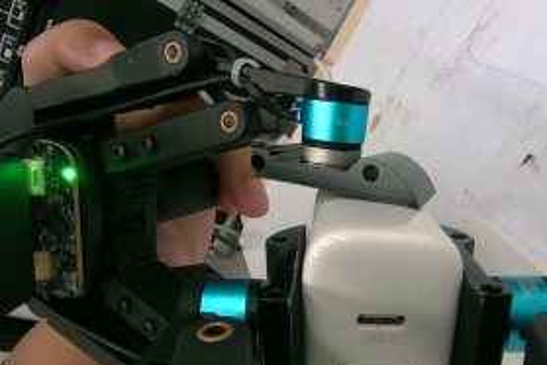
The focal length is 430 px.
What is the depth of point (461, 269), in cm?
8.1
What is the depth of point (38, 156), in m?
0.122
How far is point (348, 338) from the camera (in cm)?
8.2
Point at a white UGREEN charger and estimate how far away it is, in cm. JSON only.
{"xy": [383, 261], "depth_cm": 7.8}
